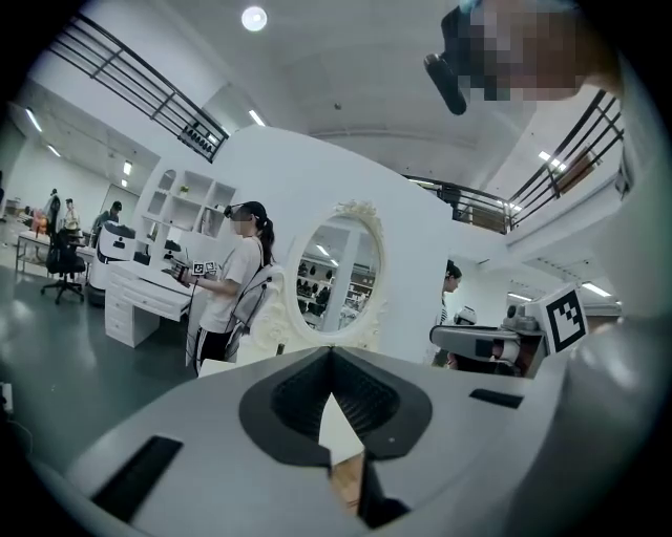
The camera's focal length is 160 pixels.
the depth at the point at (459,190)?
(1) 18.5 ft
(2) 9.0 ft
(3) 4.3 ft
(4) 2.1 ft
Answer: (2)
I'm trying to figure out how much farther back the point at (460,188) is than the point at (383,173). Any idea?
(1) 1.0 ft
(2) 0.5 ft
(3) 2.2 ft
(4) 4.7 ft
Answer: (4)
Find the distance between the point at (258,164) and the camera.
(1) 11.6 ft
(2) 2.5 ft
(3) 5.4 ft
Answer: (3)
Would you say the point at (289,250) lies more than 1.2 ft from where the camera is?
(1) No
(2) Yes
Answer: (2)
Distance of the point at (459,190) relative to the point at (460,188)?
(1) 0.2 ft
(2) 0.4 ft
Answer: (1)
